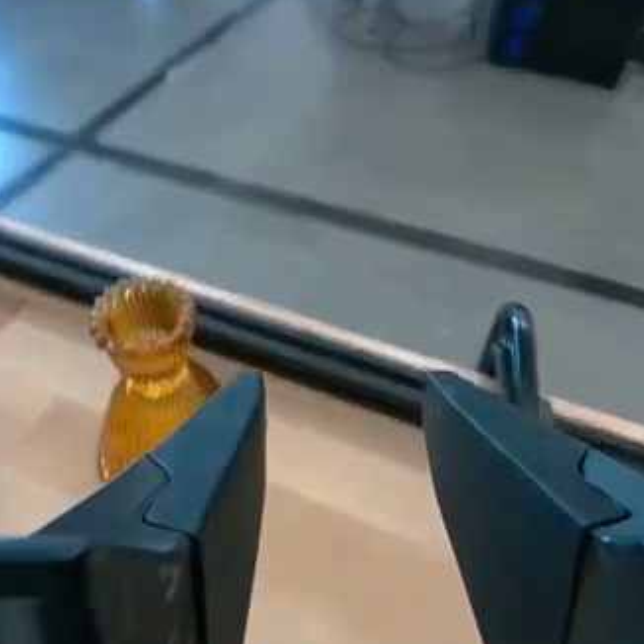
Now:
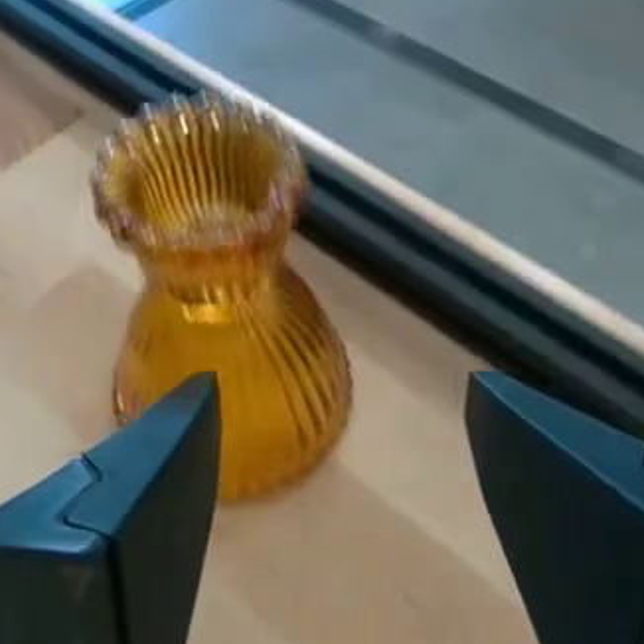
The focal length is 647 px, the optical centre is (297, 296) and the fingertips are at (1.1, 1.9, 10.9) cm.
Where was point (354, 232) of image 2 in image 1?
[232, 337]
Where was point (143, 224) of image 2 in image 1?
[116, 341]
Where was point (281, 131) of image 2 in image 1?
[178, 287]
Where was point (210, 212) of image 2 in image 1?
[147, 333]
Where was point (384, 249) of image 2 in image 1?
[252, 343]
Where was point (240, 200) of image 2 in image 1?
[162, 326]
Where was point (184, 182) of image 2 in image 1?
[132, 320]
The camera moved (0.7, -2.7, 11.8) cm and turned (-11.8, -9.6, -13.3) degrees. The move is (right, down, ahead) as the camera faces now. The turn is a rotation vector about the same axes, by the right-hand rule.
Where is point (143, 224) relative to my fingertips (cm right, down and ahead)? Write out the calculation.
In image 1: (116, 341)
Lens distortion: small
With the camera's turn undone = (116, 341) rotated by (11.8, 9.6, 13.3) degrees = (237, 179)
Shift in x = 237 - 143 = 94 px
Pixels from centre = 237 - 297 = -60 px
Depth = (focal length * move right - pixels from centre * move ahead) / shift = (647 * 0.7 - (-60) * 11.8) / 94 = (452.9 - (-708)) / 94 = 1160.9 / 94 = 12.4 cm
Right of the camera = (x - centre x) * depth / focal length = (143 - 297) * 12.4 / 647 = -3.0 cm
Down from the camera = (y - centre y) * depth / focal length = (224 - 296) * 12.4 / 647 = -1.4 cm
From the fingertips = (right, down, depth) - fingertips = (-3.0, -1.4, 12.4) - (1.1, 1.9, 10.9) = (-4.1, -3.3, 1.5) cm
Between the fingers? no
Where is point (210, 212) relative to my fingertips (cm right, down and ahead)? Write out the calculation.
In image 1: (147, 333)
Lens distortion: small
With the camera's turn undone = (147, 333) rotated by (11.8, 9.6, 13.3) degrees = (267, 178)
Shift in x = 267 - 210 = 57 px
Pixels from centre = 267 - 297 = -30 px
Depth = (focal length * move right - pixels from centre * move ahead) / shift = (647 * 0.7 - (-30) * 11.8) / 57 = (452.9 - (-354)) / 57 = 806.9 / 57 = 14.2 cm
Right of the camera = (x - centre x) * depth / focal length = (210 - 297) * 14.2 / 647 = -1.9 cm
Down from the camera = (y - centre y) * depth / focal length = (212 - 296) * 14.2 / 647 = -1.8 cm
From the fingertips = (right, down, depth) - fingertips = (-1.9, -1.8, 14.2) - (1.1, 1.9, 10.9) = (-3.0, -3.7, 3.3) cm
Between the fingers? no
